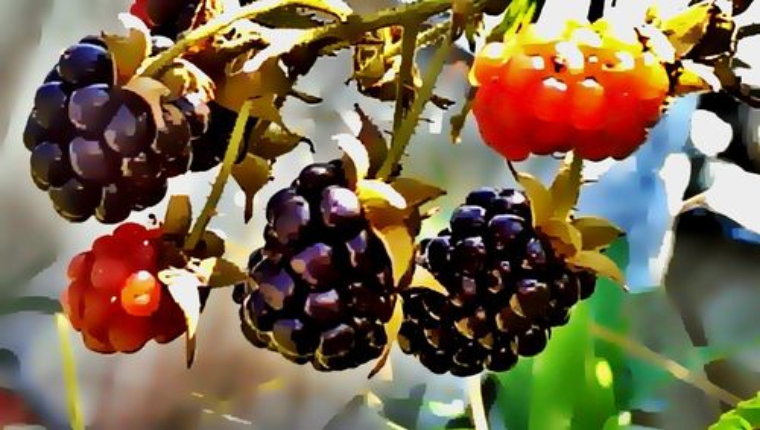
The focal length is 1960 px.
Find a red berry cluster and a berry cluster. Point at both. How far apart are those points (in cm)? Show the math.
Red berry cluster: pixel (569, 91), depth ≈ 20.1 cm
Berry cluster: pixel (110, 139), depth ≈ 20.9 cm
Offset in the image plane ≈ 4.8 cm
Depth offset = 20.9 − 20.1 = 0.8 cm
Total distance = √(offset in the image plane² + depth offset²) = √(4.8² + 0.8²) = 4.9 cm
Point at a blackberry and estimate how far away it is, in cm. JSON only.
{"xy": [318, 277], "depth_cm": 20.3}
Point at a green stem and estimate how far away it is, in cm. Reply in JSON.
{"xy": [221, 178], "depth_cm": 21.2}
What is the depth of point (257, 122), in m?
0.217
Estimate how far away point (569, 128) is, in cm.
20.3
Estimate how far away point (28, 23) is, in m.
0.264
